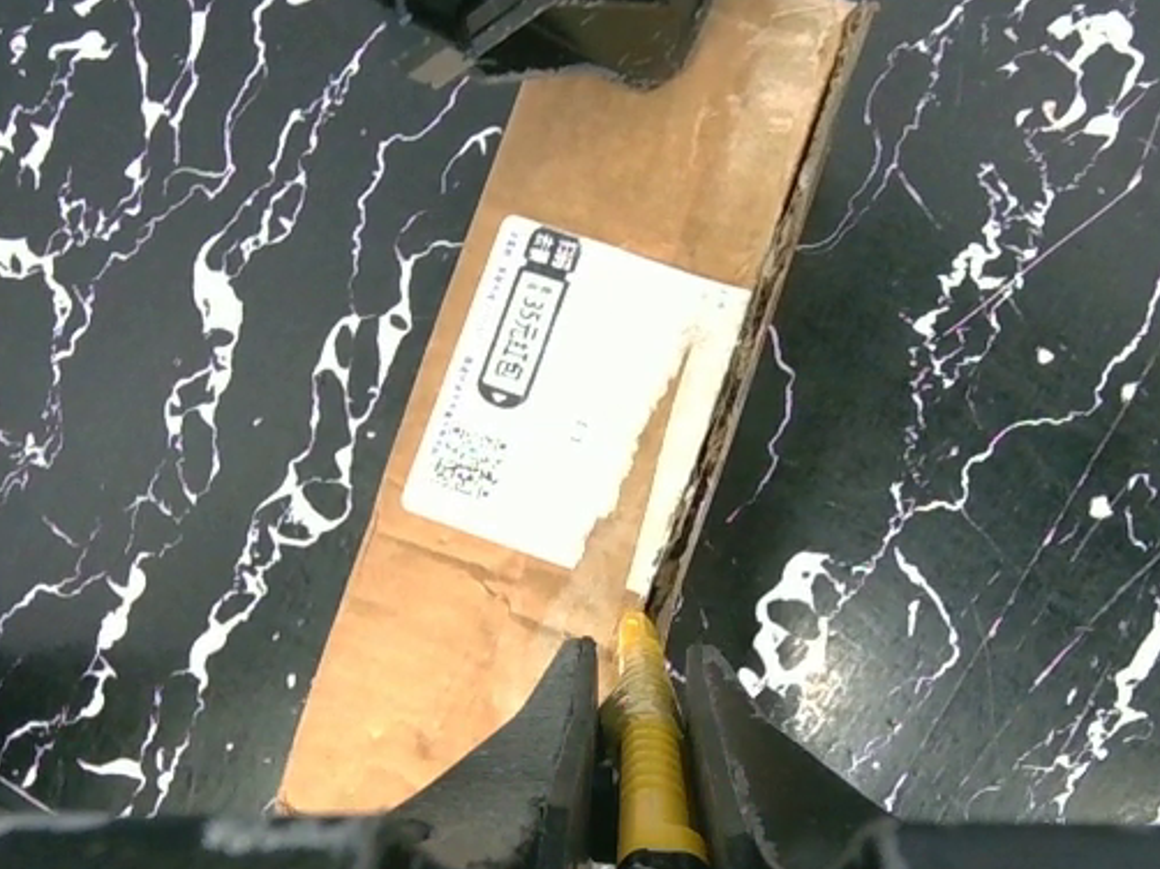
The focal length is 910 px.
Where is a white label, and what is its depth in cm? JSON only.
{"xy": [581, 331], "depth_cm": 21.5}
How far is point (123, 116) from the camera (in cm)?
30.8
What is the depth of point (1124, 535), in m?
0.27
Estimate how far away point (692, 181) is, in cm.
21.5
